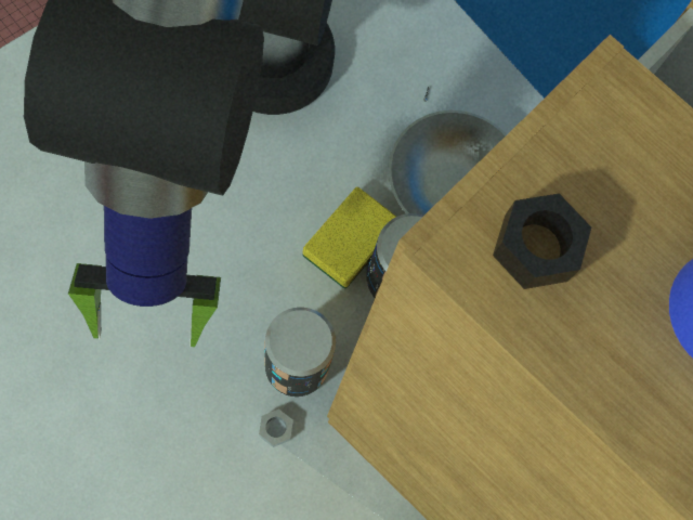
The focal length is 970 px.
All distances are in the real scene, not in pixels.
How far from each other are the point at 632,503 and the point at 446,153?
2.213ft

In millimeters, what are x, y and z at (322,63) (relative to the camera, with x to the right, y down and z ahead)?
(-27, -220, 1094)

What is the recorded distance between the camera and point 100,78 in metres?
0.556

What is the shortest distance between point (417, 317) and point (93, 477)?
0.567 metres

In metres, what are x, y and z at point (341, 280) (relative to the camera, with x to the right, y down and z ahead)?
(-0.005, 0.021, 1.032)

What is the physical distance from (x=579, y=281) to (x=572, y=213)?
3.5 centimetres

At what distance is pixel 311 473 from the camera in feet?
3.253

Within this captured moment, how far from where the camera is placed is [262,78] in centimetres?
108.2

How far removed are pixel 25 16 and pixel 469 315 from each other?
1.957 m

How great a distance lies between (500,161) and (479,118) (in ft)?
1.996

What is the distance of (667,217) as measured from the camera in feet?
1.582

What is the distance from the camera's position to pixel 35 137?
58.5cm

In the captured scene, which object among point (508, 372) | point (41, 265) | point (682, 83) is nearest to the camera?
point (508, 372)

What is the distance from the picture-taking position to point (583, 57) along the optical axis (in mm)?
1612

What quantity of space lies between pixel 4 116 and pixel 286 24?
1.151 ft

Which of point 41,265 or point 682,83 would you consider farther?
point 41,265

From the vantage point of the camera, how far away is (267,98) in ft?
3.528

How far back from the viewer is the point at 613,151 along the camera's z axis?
0.491 meters

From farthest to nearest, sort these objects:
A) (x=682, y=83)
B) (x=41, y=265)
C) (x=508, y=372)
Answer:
(x=41, y=265) → (x=682, y=83) → (x=508, y=372)

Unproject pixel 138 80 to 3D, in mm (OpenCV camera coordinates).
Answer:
(-118, -101, 556)

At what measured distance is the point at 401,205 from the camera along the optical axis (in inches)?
40.88
